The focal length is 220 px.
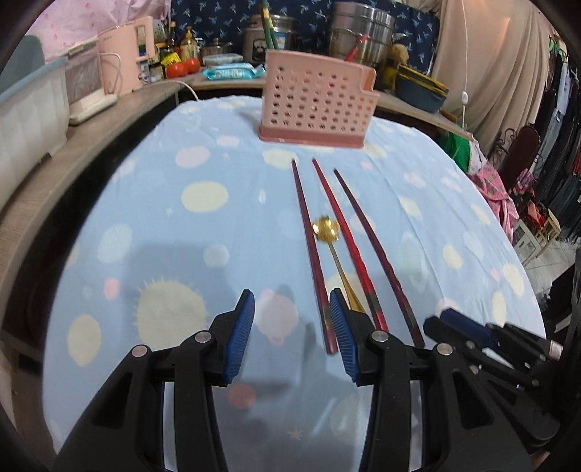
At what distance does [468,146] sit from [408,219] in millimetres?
934

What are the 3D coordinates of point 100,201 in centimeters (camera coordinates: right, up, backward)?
(-24.7, 4.4, -20.8)

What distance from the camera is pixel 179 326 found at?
0.142 meters

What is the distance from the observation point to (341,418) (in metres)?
0.114

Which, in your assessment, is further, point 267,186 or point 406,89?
point 406,89

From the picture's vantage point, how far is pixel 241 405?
11.5 centimetres

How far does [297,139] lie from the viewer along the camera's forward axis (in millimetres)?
331

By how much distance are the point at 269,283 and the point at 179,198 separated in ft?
0.460

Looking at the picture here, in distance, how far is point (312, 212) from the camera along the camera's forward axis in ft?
0.767

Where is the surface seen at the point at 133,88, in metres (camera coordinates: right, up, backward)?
(-0.472, 0.439, -0.430)

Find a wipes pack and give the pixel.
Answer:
(232, 71)

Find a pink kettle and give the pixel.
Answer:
(127, 54)

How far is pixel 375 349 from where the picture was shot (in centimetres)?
6.9

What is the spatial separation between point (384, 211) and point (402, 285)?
3.87 inches

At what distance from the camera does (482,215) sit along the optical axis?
0.296m

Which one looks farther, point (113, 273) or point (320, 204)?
point (320, 204)

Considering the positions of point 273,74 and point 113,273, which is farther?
point 273,74

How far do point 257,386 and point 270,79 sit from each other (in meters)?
0.345

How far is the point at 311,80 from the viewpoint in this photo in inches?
10.14
